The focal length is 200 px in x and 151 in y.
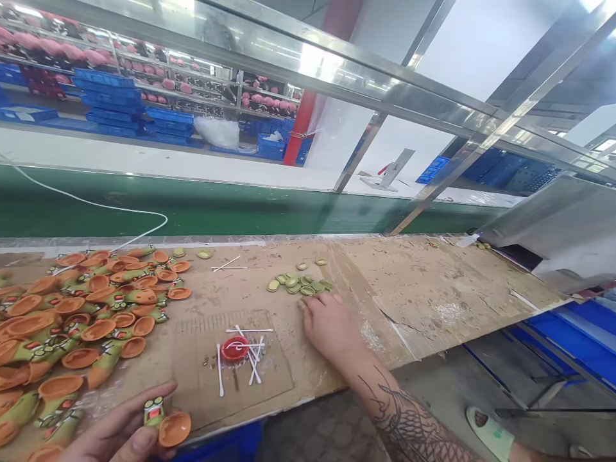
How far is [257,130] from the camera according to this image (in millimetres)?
4438

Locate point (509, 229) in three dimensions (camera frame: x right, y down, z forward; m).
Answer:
(0.883, -0.010, 0.923)

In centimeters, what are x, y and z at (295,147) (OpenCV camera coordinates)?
(-10.7, -94.2, 172.6)

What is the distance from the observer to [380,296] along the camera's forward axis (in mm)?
490

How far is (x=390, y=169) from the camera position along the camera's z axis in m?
1.253

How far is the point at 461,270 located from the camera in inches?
27.68

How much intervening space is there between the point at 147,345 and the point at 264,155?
350.6 centimetres

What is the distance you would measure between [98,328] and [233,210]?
0.494 m

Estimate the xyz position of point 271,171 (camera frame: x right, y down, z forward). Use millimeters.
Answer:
(-208, -440, 1117)

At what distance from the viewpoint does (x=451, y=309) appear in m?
0.520

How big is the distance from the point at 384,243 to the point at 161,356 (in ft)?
2.156

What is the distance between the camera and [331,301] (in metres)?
0.357

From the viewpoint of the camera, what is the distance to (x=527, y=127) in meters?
6.800

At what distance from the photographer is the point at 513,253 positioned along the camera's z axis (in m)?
0.906

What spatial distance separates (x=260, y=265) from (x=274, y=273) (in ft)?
0.143

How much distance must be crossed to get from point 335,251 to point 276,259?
184mm

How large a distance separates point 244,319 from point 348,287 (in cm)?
25.3

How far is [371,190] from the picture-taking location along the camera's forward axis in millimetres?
1212
